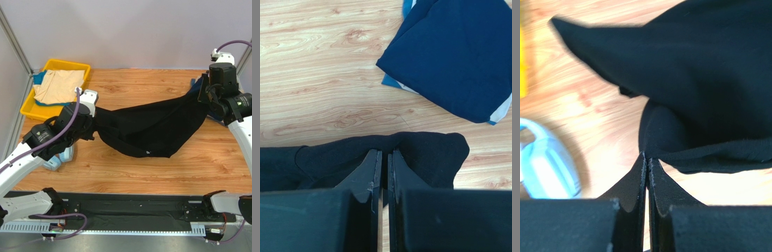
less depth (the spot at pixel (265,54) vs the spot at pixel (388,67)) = spot at pixel (388,67)
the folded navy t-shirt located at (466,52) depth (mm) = 386
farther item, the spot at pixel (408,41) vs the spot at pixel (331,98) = spot at pixel (331,98)
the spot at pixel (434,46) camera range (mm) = 392
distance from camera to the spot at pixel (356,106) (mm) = 470
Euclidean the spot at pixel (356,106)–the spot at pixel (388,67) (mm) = 115
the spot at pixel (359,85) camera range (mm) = 476
